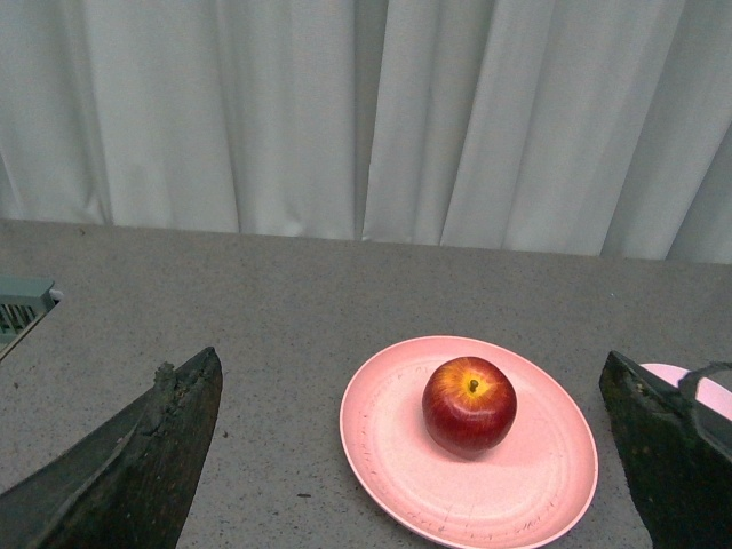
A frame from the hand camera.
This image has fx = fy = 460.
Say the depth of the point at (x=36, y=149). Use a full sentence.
As far as I can tell, the point at (x=36, y=149) is 67.9 centimeters from the camera.
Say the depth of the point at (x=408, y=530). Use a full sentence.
As far as I can tell, the point at (x=408, y=530) is 35.1 centimeters from the camera.
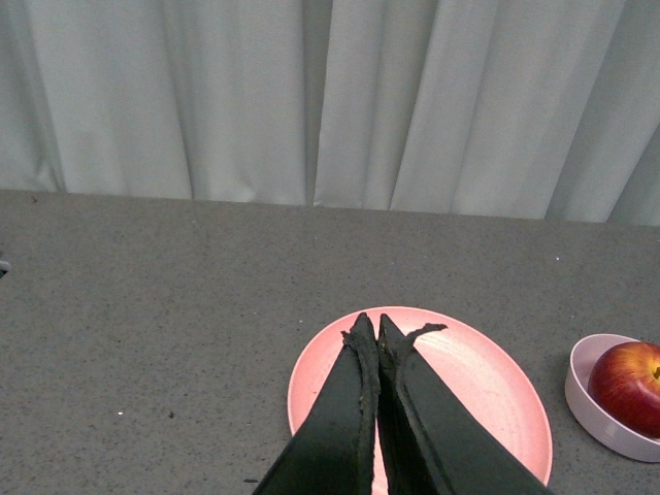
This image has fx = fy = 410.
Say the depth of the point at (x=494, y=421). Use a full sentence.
As far as I can tell, the point at (x=494, y=421) is 37.2 centimeters from the camera.
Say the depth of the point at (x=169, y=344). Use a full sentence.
As far as I can tell, the point at (x=169, y=344) is 43.0 centimeters from the camera.
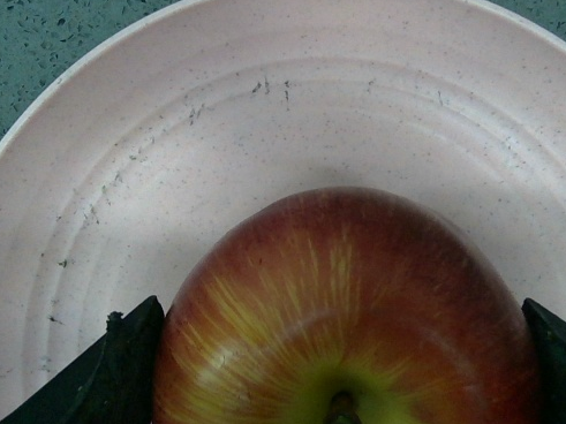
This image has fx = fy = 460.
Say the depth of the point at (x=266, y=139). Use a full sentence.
As far as I can tell, the point at (x=266, y=139) is 14.8 centimeters from the camera.
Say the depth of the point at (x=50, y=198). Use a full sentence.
As far as I can tell, the point at (x=50, y=198) is 13.9 centimeters from the camera.
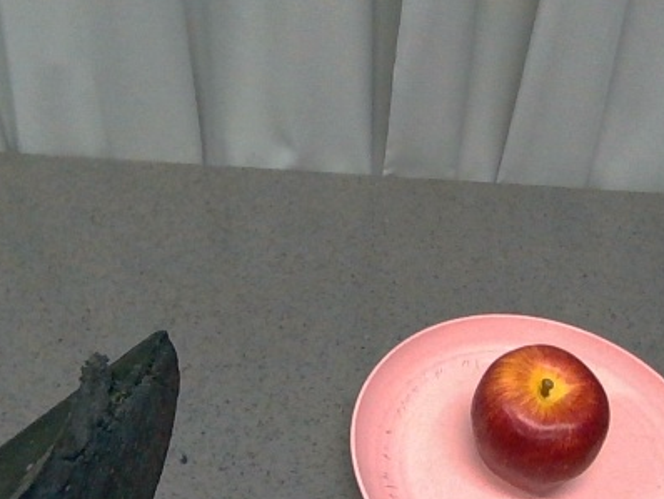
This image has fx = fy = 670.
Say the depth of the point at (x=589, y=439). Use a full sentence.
As far as I can tell, the point at (x=589, y=439) is 36.2 centimeters from the camera.
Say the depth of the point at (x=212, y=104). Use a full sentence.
As far as I can tell, the point at (x=212, y=104) is 72.7 centimeters from the camera.
